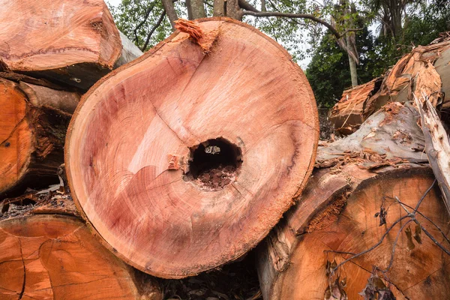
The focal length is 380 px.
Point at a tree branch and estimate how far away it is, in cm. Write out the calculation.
Location: (295, 16)
Edges: (244, 10), (342, 35)
Span in the image = √((342 − 244)² + (35 − 10)²) = 101 px
True span ≈ 130.0 cm
Distance from the camera = focal length × true span ÷ span in the image = 380 × 130.0 ÷ 101 = 489.1 cm
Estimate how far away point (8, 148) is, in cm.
221.4
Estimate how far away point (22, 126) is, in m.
2.206
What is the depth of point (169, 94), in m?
1.955
